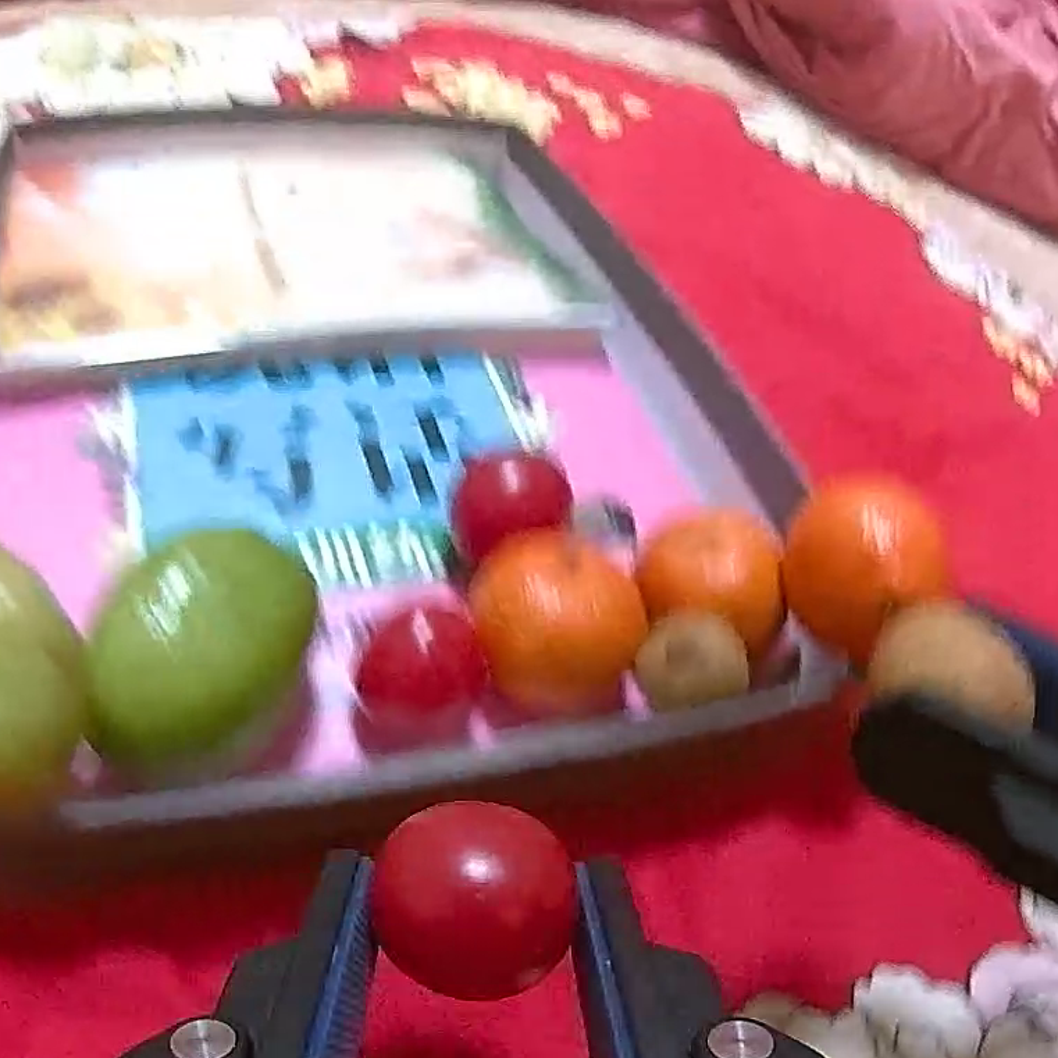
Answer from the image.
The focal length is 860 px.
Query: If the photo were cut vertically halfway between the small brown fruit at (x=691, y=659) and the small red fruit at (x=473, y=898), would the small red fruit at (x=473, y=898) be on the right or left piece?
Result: left
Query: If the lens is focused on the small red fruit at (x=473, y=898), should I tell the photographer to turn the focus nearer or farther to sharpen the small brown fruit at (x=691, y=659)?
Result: farther
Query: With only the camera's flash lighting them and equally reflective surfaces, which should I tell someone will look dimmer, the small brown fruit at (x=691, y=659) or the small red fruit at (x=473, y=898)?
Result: the small brown fruit
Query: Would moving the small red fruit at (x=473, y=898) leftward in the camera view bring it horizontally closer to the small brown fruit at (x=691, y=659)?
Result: no
